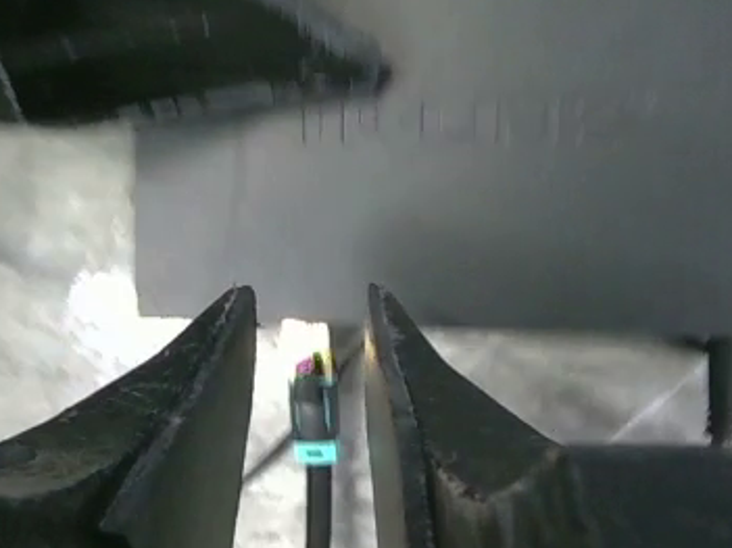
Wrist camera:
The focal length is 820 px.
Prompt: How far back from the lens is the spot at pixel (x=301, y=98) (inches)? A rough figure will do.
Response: Around 8 in.

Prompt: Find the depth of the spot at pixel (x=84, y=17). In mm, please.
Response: Roughly 162 mm.

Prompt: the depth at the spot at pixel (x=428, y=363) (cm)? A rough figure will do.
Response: Around 11 cm.

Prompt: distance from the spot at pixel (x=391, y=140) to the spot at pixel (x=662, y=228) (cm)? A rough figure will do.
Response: Best guess: 7 cm.

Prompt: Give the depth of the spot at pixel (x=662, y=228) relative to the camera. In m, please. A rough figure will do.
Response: The spot at pixel (x=662, y=228) sits about 0.19 m away.

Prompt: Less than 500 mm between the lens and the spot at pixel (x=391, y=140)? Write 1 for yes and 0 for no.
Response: 1

